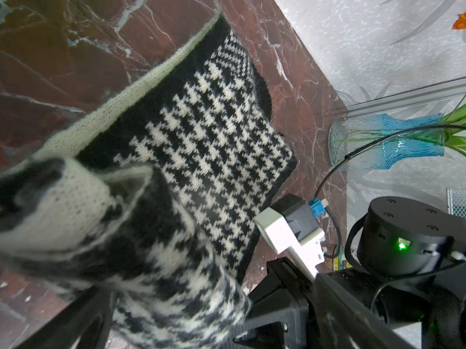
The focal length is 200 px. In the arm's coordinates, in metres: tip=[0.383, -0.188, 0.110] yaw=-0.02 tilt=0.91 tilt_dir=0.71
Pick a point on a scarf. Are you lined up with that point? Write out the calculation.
Scarf: at (208, 136)
Spot straight below the gripper: (134, 246)
Gap right in the picture ≈ 0.065 m
Gap up in the picture ≈ 0.096 m
Picture right, in the arm's axes = (cos(yaw), sin(yaw)) = (cos(-0.02), sin(-0.02)) = (1.000, -0.020)
Picture up, in the arm's axes = (-sin(yaw), cos(yaw)) = (0.020, 1.000)
Move = gap right × picture right + gap up × picture up = 0.065 × (1.000, -0.020) + 0.096 × (0.020, 1.000) = (0.067, 0.095) m
Target = tip + move = (0.383, -0.188) + (0.067, 0.095) = (0.450, -0.093) m
Length of the move = √(0.067² + 0.095²) = 0.116 m
Lined up (within 0.02 m)? 0.116 ≥ 0.02, so no
